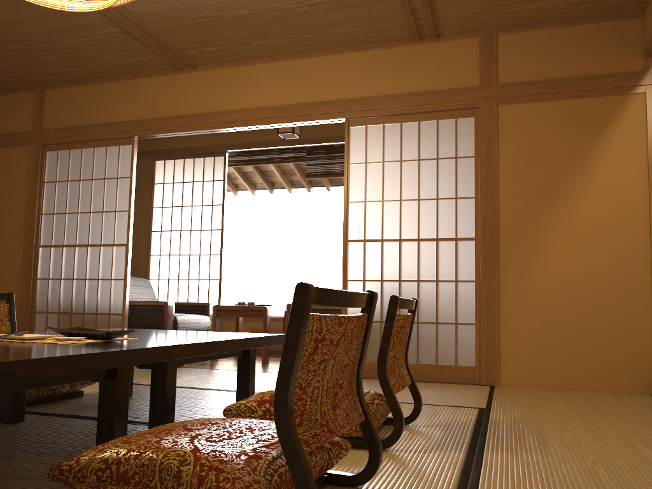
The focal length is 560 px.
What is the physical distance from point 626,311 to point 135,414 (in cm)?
299

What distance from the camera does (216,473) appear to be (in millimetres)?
1228

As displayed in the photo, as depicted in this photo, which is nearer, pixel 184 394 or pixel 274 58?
pixel 184 394

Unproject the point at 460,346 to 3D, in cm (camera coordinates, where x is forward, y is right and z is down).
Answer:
(678, 161, 109)

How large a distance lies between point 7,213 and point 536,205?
4599 mm

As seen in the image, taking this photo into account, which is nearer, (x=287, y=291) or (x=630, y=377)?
(x=630, y=377)

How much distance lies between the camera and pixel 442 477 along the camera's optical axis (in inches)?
65.8

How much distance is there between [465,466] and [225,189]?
5.14 m

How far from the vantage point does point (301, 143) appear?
20.4 ft

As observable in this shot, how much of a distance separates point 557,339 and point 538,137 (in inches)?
53.8

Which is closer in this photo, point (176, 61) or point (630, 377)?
point (630, 377)

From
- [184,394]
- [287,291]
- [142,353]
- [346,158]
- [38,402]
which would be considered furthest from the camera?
[287,291]

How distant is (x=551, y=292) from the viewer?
147 inches

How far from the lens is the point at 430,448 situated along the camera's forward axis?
2.02 m

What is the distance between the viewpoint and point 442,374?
12.8 feet

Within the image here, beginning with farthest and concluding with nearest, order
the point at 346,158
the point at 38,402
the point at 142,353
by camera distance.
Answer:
the point at 346,158, the point at 38,402, the point at 142,353

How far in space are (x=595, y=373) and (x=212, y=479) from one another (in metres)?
3.12

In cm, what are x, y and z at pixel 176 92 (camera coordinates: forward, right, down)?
(479, -127, -139)

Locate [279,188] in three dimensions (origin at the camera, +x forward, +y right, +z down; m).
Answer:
(8.23, -0.67, -0.99)

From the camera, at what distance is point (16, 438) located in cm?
204

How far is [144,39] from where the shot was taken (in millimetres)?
4254

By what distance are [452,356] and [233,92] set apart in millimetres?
4223

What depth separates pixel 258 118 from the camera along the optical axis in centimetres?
451
